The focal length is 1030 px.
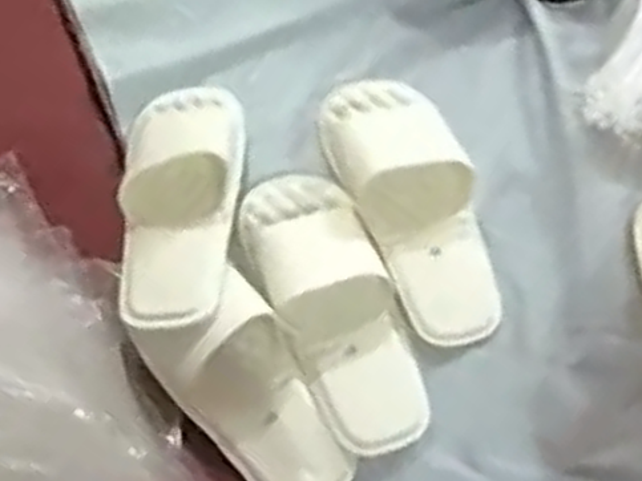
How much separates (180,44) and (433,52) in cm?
21.8

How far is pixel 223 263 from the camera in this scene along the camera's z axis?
767mm

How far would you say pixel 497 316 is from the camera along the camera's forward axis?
0.798 m

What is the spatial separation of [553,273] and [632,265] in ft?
0.197

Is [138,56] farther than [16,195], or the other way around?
[138,56]

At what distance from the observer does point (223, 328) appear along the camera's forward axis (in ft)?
2.412

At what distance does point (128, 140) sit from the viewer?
0.845 meters

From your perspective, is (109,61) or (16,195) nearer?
(16,195)

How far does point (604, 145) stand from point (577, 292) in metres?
0.123

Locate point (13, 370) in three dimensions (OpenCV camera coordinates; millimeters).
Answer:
(-219, 92, 728)

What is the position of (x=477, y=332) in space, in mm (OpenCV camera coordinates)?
(120, 71, 793)

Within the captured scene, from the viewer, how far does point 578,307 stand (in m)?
0.798

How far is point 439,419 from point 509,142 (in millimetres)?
232

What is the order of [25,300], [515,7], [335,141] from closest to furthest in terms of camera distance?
1. [25,300]
2. [335,141]
3. [515,7]

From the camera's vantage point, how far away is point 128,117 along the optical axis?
33.98 inches

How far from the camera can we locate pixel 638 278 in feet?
2.636

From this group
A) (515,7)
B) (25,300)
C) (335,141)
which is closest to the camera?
(25,300)

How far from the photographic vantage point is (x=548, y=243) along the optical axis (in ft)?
2.668

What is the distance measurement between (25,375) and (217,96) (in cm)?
27.3

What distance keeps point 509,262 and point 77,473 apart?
14.26 inches

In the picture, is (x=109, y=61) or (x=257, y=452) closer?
(x=257, y=452)

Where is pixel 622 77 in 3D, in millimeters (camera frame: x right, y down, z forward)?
(245, -132, 847)

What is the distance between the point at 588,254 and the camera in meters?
0.809
